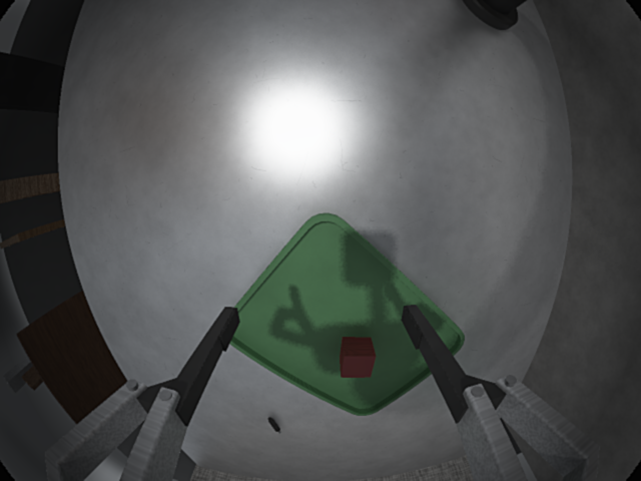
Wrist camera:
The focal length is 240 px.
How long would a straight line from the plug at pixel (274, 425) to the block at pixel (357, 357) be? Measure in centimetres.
23 centimetres

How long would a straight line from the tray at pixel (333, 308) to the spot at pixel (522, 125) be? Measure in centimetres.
33 centimetres

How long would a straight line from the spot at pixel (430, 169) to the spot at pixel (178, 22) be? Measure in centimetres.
35 centimetres

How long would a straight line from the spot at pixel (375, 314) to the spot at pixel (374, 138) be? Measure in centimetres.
19 centimetres

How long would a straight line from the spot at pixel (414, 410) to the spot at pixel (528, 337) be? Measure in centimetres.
23 centimetres

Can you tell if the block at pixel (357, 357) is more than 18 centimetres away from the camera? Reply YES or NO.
YES

